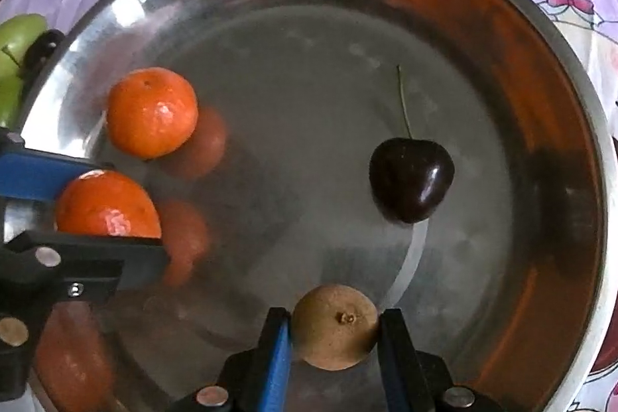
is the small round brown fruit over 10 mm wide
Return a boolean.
true
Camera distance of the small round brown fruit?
approx. 107 mm
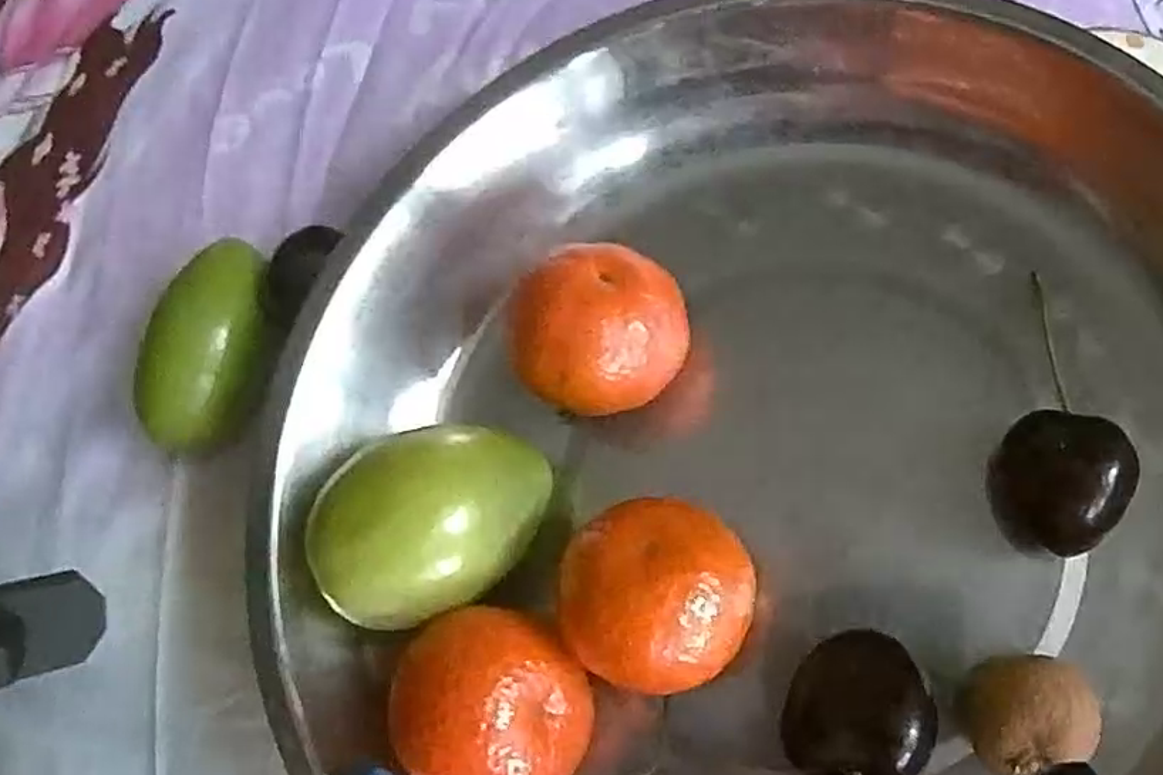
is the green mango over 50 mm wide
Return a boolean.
false
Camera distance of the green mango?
approx. 160 mm
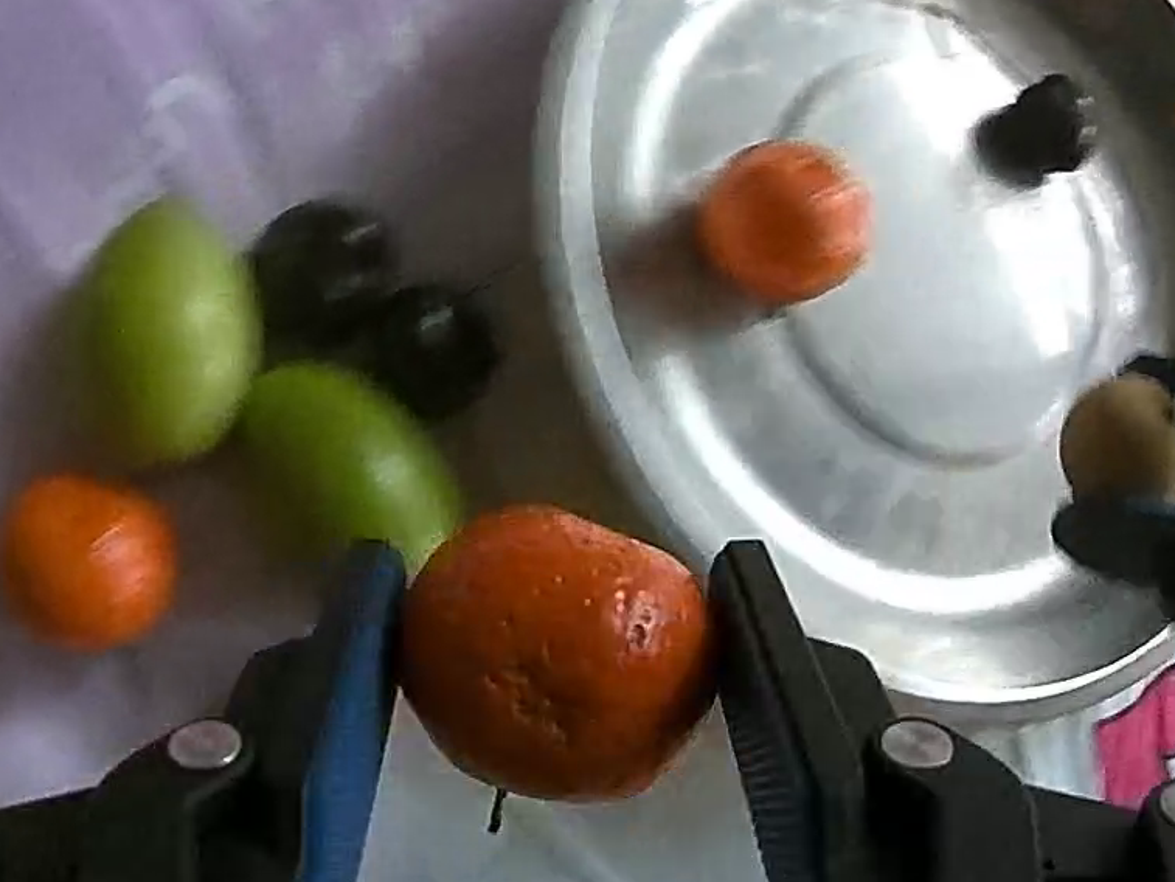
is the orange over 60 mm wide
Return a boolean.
false
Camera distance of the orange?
approx. 96 mm
